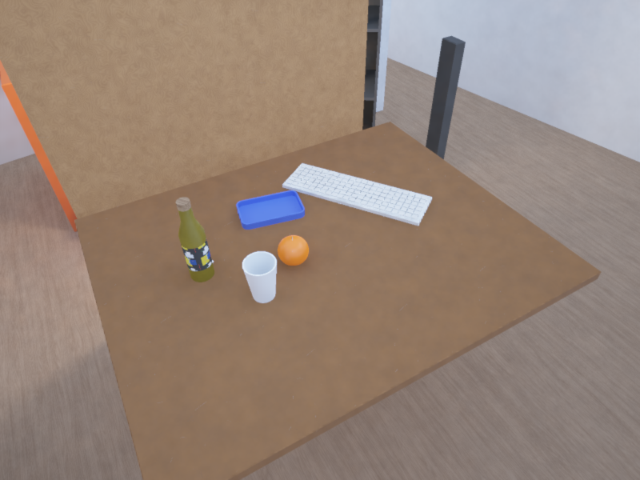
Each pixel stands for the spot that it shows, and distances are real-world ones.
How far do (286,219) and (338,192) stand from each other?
189mm

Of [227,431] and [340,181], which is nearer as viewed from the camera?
[227,431]

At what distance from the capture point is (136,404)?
0.920m

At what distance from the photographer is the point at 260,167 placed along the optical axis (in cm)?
152.7

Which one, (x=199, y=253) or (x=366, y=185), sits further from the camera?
(x=366, y=185)

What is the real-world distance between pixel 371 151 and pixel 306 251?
0.574 m

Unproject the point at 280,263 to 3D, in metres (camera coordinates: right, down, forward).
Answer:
(-0.102, 0.061, 1.200)

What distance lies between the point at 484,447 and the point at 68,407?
148.5 cm

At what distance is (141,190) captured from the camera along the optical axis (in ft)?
5.298

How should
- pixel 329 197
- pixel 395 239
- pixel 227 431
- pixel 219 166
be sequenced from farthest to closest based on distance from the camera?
pixel 219 166 > pixel 329 197 > pixel 395 239 > pixel 227 431

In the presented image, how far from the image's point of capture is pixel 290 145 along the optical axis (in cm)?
181.7

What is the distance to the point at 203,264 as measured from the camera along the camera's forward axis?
1.122 m

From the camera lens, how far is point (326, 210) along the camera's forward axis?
4.454ft

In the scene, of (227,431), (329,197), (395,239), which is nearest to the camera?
(227,431)

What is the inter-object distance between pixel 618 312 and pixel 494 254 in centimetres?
115.1

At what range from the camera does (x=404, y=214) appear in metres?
1.313

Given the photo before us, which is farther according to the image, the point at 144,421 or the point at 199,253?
the point at 199,253

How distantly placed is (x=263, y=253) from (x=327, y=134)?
3.065ft

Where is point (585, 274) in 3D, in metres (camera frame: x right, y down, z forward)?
(0.655, 0.086, 1.150)

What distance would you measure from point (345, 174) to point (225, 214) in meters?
0.393

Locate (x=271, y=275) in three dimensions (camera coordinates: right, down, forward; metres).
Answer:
(-0.108, 0.080, 1.044)

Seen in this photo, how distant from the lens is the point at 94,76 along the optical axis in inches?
52.44

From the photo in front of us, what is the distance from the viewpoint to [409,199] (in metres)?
1.360
